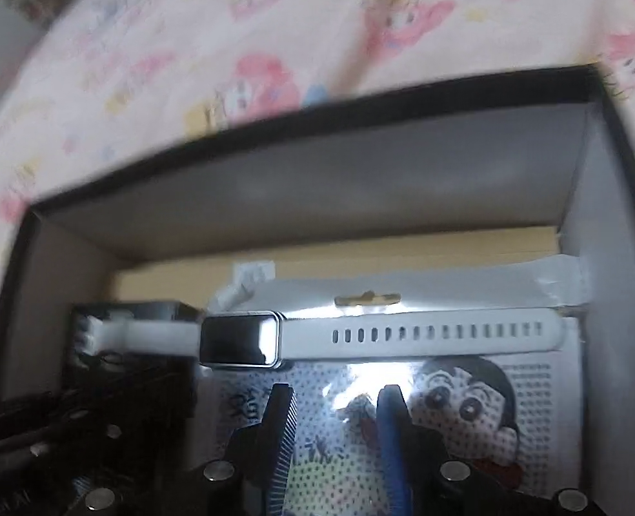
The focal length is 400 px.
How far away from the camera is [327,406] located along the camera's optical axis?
14.9 cm

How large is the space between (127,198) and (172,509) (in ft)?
0.506

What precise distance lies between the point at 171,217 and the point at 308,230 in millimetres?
71

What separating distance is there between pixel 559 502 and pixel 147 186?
186 millimetres

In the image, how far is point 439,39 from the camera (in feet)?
0.786

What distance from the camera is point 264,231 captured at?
0.205 meters

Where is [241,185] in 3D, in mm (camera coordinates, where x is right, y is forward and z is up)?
(-33, 166, 31)

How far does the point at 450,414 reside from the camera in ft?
0.421

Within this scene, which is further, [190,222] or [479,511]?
[190,222]

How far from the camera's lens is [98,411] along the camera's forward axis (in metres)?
0.117

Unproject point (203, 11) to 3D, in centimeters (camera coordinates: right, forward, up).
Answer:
(-14.0, 40.2, 30.0)

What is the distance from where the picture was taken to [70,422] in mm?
103

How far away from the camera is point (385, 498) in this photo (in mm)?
126

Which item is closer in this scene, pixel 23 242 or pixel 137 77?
pixel 23 242

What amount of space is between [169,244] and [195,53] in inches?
9.63

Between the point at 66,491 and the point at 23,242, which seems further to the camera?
the point at 23,242

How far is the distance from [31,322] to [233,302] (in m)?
0.139

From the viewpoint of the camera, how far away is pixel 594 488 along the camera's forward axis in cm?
9.5

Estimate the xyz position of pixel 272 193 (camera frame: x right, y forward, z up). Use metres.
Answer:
(-0.020, 0.171, 0.028)

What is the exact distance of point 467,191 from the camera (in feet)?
0.504

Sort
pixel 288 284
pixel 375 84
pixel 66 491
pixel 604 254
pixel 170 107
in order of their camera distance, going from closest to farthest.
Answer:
pixel 66 491, pixel 604 254, pixel 288 284, pixel 375 84, pixel 170 107

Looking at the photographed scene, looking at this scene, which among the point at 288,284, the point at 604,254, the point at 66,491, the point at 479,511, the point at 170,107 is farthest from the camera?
the point at 170,107

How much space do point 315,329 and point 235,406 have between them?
0.166ft
